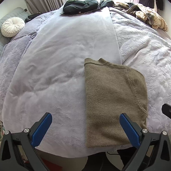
Work out how far point [144, 85] is from the camera's viewpoint. Measure in mm. -> Point [144, 85] has a depth from the camera of 232 mm.
Work out how far the small olive-brown knit sweater at [113, 100] is from the camera's viewpoint. Measure in mm. -> The small olive-brown knit sweater at [113, 100] has a depth from the camera of 223 mm.
Work out how far point [66, 25] is from the camera's viewpoint. Measure in mm. -> Point [66, 25] has a depth from the camera of 442 mm.
Work out how far the lilac bedspread at [60, 68] is from the camera's viewpoint. Measure in mm. -> The lilac bedspread at [60, 68] has a depth from the camera of 320 mm.
Work out how far point [42, 104] is from the camera's viewpoint. Measure in mm. -> Point [42, 104] has a depth from the camera of 264 mm.
Work out how far point [98, 124] is from the camera's viewpoint. Measure in mm. -> Point [98, 124] has a depth from the camera of 196 mm.
Judging from the image, how far is point [21, 63] from the lilac bedspread at [60, 68], in mm? -> The vector from point [21, 63] to the lilac bedspread at [60, 68] has a length of 280 mm.
